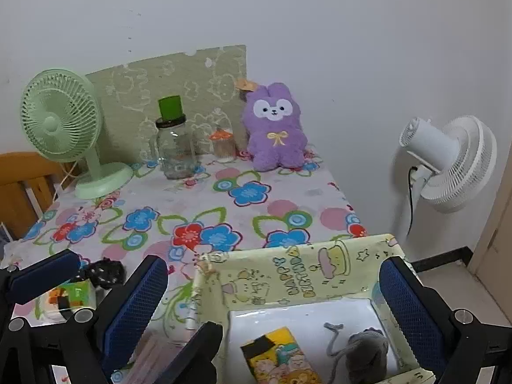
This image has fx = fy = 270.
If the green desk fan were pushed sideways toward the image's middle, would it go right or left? right
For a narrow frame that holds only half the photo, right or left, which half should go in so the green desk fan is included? left
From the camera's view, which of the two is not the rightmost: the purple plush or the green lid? the green lid
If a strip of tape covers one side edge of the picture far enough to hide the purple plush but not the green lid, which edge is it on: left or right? right
